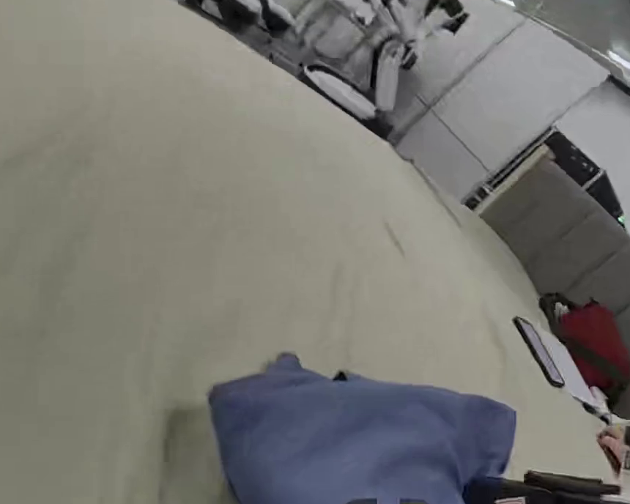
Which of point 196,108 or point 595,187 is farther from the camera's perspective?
point 595,187

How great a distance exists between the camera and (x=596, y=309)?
3.009 feet

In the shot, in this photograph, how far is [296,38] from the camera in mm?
4443

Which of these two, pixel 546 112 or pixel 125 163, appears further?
pixel 546 112

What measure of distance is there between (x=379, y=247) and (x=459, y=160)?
2.88 meters

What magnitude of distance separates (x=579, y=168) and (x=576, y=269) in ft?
11.82

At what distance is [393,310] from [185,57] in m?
0.49

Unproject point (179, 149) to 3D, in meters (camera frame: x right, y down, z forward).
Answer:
(-0.124, -0.095, 0.368)

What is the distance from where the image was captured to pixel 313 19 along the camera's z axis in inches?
158.51

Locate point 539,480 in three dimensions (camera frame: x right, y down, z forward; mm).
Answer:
(144, 147, 214)

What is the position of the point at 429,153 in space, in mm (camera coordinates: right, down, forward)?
(924, -842, 3338)

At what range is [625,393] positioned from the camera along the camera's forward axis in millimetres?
816

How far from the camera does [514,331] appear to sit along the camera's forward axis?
0.70 m

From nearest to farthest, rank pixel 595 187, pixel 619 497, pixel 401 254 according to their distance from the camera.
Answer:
pixel 619 497, pixel 401 254, pixel 595 187

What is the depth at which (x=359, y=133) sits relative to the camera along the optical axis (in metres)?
1.03

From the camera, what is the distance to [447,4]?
2.17m

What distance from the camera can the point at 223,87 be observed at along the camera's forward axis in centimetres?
59.2

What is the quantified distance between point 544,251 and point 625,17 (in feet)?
28.53

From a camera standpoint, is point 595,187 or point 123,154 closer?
point 123,154

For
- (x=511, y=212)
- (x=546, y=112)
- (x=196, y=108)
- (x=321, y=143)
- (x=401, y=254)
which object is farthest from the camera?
(x=546, y=112)

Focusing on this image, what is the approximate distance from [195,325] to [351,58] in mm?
4945

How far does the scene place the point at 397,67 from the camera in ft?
8.38

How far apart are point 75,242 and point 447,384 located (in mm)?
336
